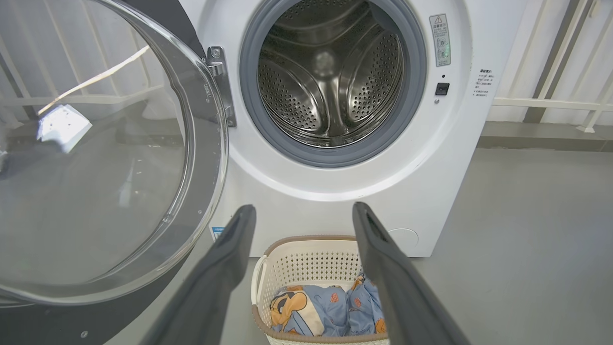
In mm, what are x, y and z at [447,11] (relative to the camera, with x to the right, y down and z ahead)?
(212, -243, 352)

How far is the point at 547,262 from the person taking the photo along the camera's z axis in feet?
2.069

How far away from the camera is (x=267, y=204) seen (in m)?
0.545

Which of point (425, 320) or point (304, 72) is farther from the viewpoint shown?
point (304, 72)

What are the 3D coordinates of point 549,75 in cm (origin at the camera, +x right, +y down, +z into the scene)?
(123.2, -49.2, 115.4)

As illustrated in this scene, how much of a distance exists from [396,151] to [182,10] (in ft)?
1.377

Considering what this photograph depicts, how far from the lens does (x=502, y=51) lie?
1.208ft

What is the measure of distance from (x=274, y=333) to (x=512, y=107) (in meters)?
1.655

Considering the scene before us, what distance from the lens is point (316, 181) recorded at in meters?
0.534

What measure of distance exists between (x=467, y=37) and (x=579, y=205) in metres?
0.917

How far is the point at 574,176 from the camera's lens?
0.971 m

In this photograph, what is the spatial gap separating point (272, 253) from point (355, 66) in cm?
41.2

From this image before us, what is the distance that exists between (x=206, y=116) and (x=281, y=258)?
367 millimetres

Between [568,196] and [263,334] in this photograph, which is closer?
[263,334]

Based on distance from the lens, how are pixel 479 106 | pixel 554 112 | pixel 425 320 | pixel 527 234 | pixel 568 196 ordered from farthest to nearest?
pixel 554 112, pixel 568 196, pixel 527 234, pixel 479 106, pixel 425 320

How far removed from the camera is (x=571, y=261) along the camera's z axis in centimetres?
62.6

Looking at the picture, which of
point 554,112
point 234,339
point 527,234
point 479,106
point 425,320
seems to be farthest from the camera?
point 554,112

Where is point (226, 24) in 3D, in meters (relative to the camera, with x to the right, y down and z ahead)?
(-0.120, -0.223, 0.364)

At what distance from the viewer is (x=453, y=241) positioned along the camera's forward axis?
706mm

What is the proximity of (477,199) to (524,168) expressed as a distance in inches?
15.72

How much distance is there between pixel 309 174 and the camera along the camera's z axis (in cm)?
52.3

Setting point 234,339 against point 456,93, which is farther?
point 234,339

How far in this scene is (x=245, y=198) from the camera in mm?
536
